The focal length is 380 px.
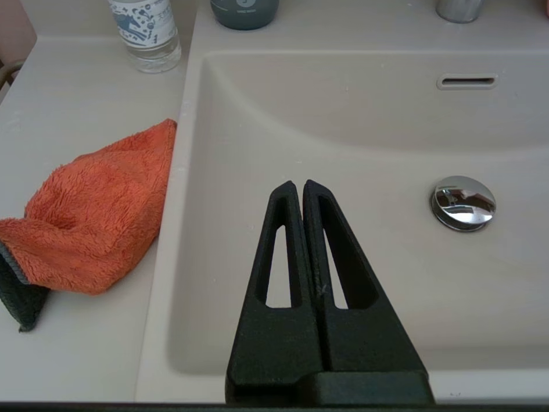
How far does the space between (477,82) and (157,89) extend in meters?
0.412

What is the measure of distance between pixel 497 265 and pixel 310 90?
0.289 meters

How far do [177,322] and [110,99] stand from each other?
1.213 feet

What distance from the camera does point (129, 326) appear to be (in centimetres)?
32.6

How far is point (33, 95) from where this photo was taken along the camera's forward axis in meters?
0.504

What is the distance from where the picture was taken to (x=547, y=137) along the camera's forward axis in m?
0.486

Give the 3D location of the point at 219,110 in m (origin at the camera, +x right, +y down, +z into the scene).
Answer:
(-0.063, -0.110, 0.433)

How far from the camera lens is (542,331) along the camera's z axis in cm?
33.5

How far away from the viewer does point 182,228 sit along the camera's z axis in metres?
0.289

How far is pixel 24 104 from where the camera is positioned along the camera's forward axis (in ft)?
1.621

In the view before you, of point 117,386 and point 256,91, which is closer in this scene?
point 117,386

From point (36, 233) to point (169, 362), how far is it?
134mm

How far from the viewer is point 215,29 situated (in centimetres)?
46.7

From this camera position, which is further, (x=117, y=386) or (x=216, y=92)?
(x=216, y=92)

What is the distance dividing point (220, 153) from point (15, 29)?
466 millimetres

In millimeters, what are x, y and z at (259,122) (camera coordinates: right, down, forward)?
(-19, -108, 486)

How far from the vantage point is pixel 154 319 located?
9.37 inches

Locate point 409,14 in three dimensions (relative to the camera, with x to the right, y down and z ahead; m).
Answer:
(0.174, -0.246, 0.486)

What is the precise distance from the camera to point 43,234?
10.26 inches

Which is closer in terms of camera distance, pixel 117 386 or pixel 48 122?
pixel 117 386

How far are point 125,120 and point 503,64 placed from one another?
0.471 meters
